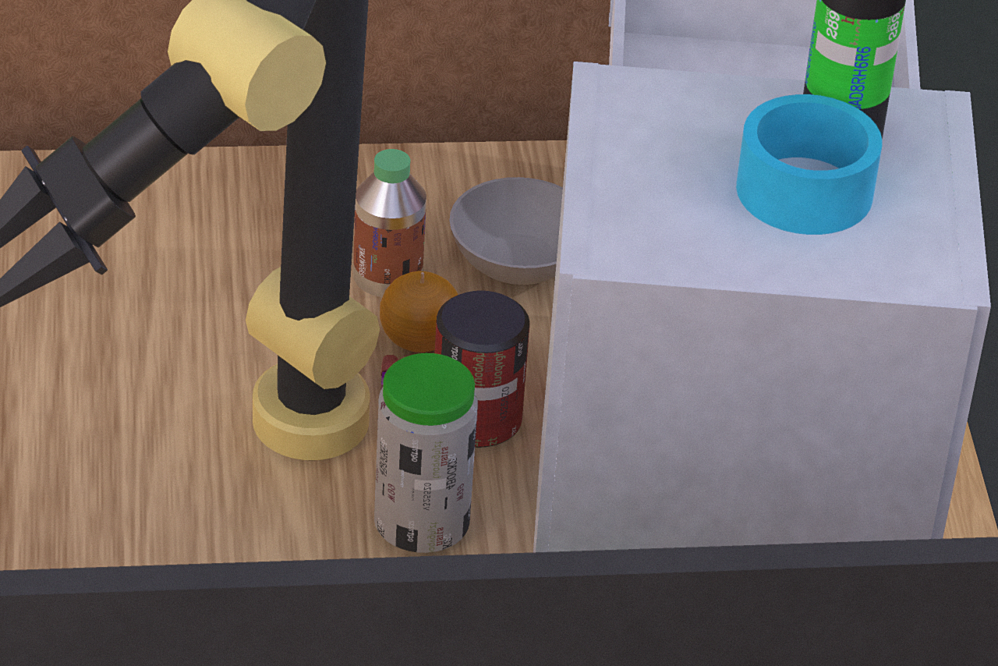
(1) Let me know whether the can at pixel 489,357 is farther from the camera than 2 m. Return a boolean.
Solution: True
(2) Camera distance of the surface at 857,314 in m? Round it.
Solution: 2.1 m.
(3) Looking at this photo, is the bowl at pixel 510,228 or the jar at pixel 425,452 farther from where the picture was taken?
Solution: The bowl.
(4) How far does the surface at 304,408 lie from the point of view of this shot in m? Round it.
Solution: 2.5 m.
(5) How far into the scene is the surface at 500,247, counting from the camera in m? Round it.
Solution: 2.7 m.
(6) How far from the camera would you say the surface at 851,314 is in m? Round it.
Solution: 2.1 m.
